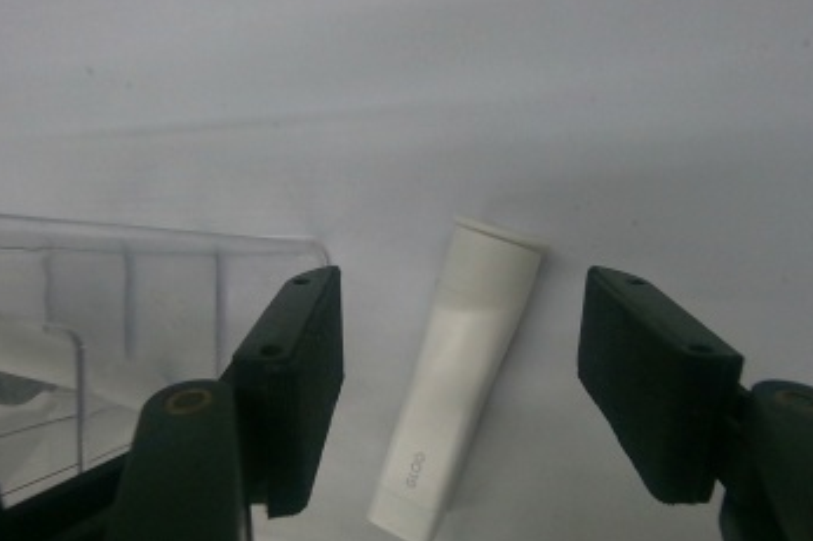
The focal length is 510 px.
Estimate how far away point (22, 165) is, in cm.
20.9
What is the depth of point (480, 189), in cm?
14.9
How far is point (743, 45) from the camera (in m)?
0.127
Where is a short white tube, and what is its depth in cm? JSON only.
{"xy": [494, 259], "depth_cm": 12.5}
